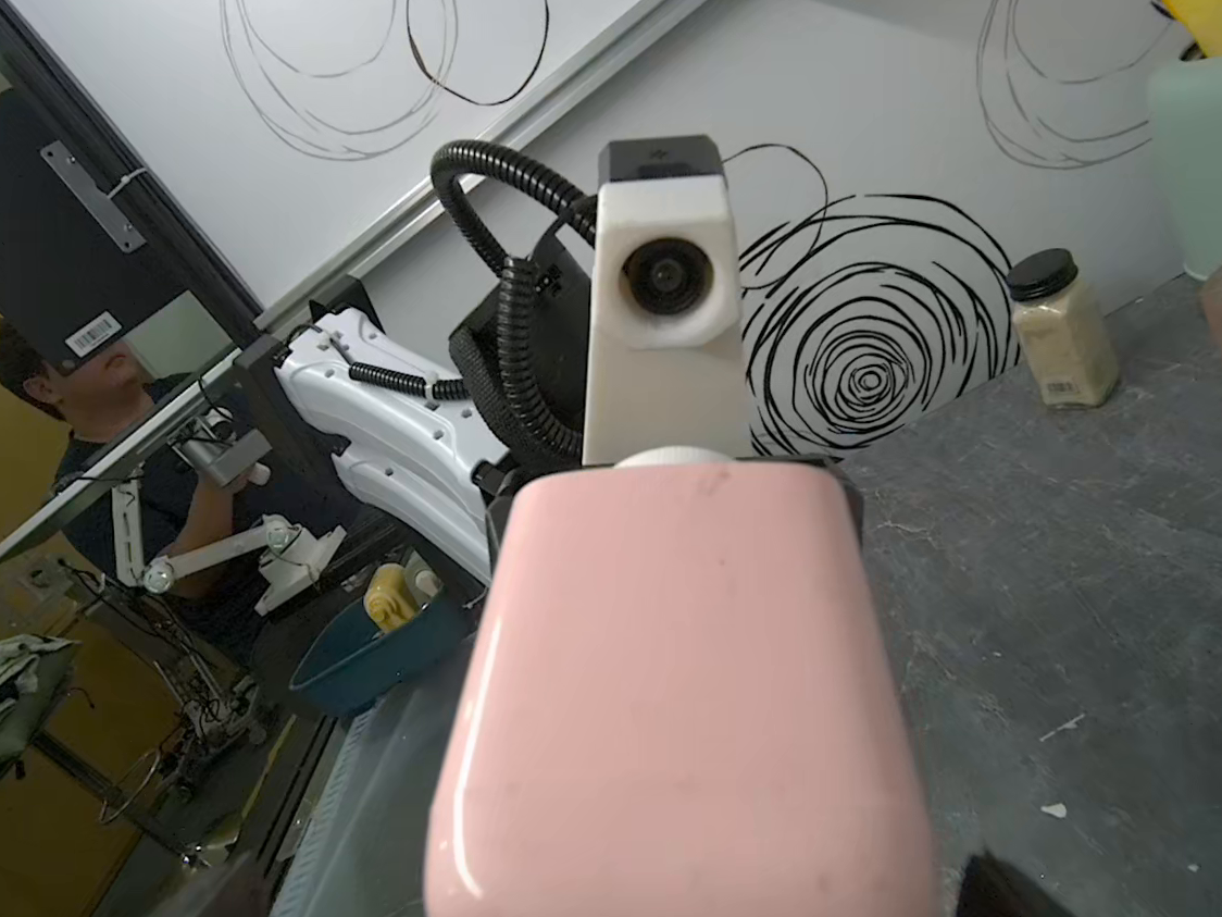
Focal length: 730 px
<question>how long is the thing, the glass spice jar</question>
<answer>113 mm</answer>
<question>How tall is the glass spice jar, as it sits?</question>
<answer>108 mm</answer>
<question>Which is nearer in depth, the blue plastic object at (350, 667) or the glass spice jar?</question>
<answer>The glass spice jar</answer>
